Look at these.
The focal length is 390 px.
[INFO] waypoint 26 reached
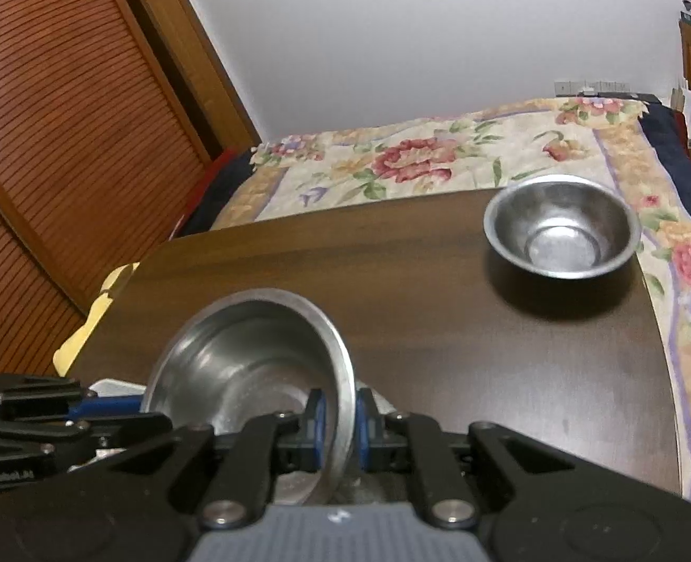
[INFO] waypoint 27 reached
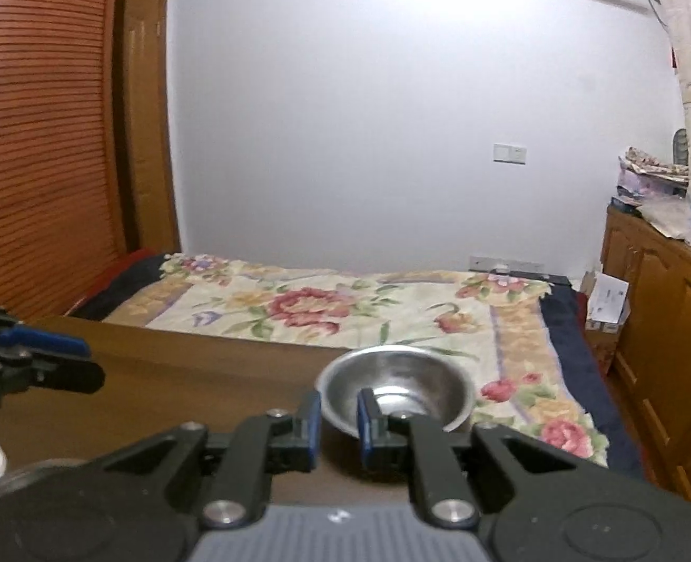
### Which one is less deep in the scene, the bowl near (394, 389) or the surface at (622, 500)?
the surface at (622, 500)

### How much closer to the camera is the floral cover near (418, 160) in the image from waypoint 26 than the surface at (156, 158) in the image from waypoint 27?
37.6 in

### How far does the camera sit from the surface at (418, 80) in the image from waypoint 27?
~68.6 in

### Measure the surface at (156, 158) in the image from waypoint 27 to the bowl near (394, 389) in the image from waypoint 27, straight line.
~86.2 in

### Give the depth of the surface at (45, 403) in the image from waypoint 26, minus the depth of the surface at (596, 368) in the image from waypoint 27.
-26.4 in

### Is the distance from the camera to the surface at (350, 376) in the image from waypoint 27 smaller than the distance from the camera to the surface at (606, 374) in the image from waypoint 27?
yes

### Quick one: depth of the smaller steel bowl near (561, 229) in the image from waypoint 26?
~12.1 in

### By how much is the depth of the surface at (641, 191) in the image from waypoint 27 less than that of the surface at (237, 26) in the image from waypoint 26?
15.9 in

